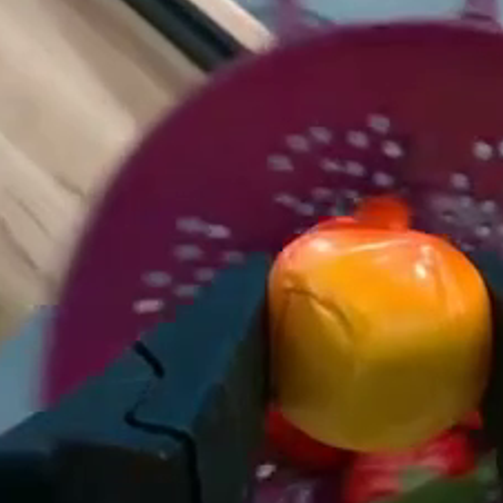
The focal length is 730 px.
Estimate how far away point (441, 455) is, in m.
0.159
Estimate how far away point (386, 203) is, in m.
0.192
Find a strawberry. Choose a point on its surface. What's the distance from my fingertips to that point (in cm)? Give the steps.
Where the fingertips would meet: at (385, 290), depth ≈ 10.9 cm
Strawberry: at (410, 490), depth ≈ 15.5 cm
Forward = object depth - fingertip depth = 15.5 - 10.9 = 4.6 cm
Right of the fingertips ≈ 1.0 cm
Down from the fingertips ≈ 5.1 cm
Straight-line distance = √(forward² + right² + down²) = √(4.6² + 1.0² + 5.1²) = 6.9 cm
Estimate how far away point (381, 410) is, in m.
0.088
